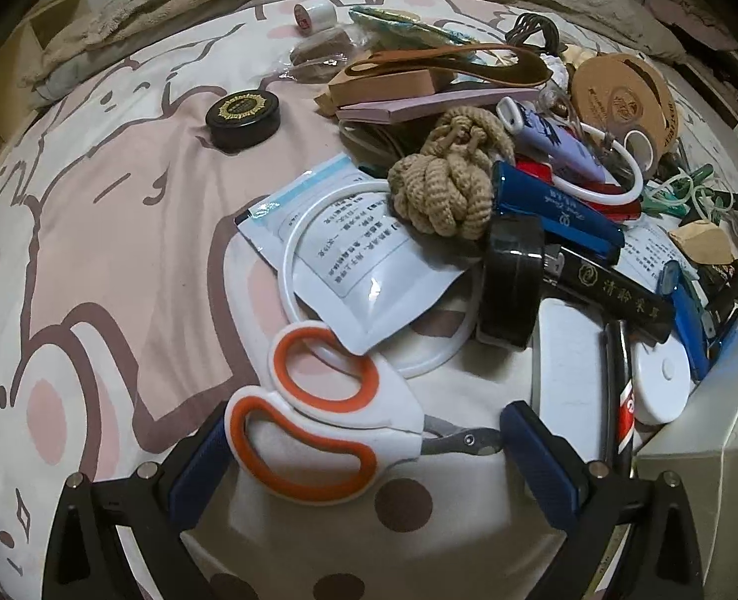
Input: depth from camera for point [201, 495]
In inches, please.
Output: About 2.7 inches
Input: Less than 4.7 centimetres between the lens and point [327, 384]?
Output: No
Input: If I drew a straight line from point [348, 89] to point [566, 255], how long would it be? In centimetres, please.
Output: About 14.5 centimetres
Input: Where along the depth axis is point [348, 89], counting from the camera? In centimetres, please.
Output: About 14.7 centimetres
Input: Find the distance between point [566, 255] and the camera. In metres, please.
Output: About 0.110 metres
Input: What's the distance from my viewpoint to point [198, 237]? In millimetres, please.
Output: About 129 millimetres
